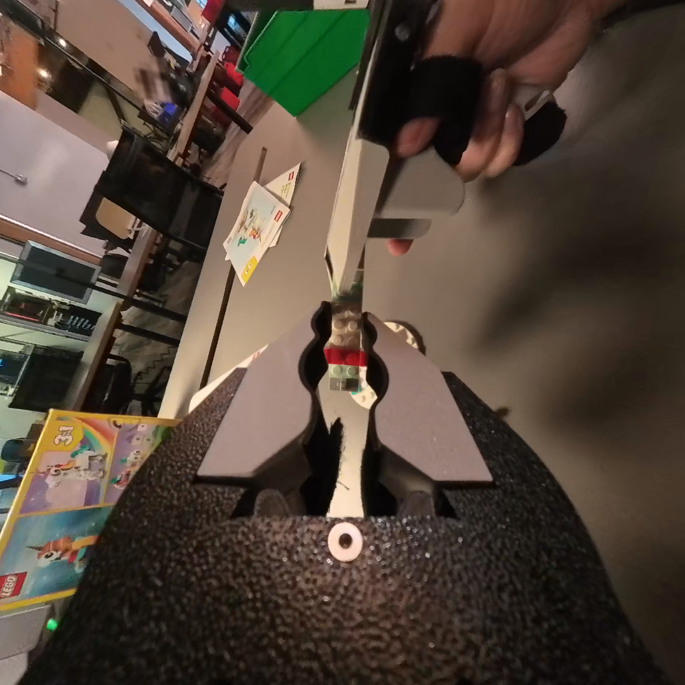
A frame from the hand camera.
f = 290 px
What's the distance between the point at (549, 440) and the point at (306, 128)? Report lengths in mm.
506 millimetres.
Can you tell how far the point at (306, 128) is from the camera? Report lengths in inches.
17.3 inches.
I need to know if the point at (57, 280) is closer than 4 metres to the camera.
Yes.
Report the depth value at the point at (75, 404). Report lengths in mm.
1653 millimetres.
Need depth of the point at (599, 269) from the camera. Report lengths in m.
0.138 metres.
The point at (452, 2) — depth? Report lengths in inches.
4.5 inches.
